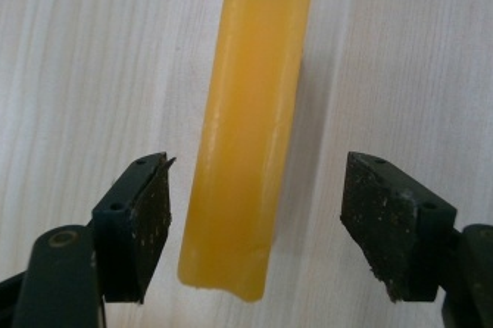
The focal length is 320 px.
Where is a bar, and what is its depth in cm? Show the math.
Location: (243, 122)
Edges: (203, 125), (289, 140)
Apparent span = √((289 − 203)² + (140 − 125)²) = 87 px
Real span ≈ 2.9 cm
Depth = focal length × real span ÷ apparent span = 320 × 2.9 ÷ 87 = 10.7 cm
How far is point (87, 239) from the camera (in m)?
0.07
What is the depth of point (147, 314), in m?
0.17
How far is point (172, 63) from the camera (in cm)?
17.7
